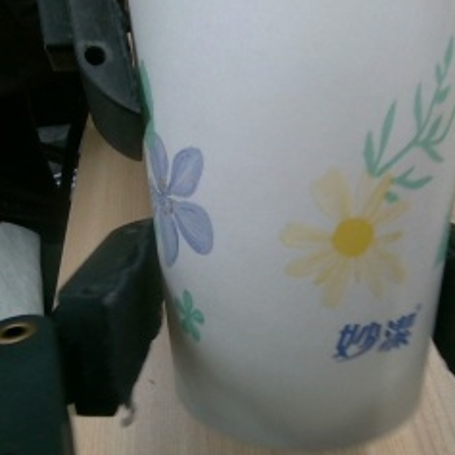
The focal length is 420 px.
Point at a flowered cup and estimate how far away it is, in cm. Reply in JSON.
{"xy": [308, 87], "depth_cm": 5.5}
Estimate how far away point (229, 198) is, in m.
0.063
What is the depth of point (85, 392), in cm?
7.0
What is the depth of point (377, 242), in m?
0.065
